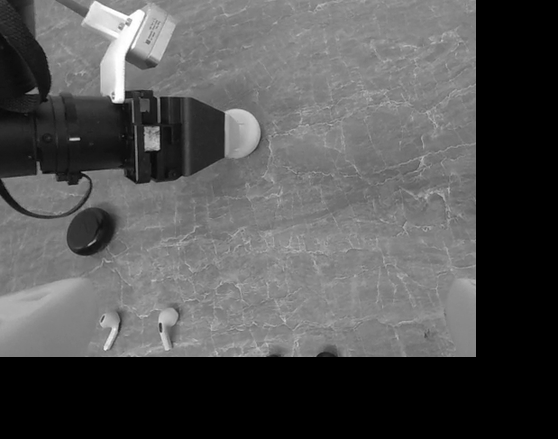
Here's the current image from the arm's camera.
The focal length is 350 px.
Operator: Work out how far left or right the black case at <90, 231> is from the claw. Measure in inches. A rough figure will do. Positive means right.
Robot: -7
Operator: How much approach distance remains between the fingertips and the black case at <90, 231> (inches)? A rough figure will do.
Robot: 8
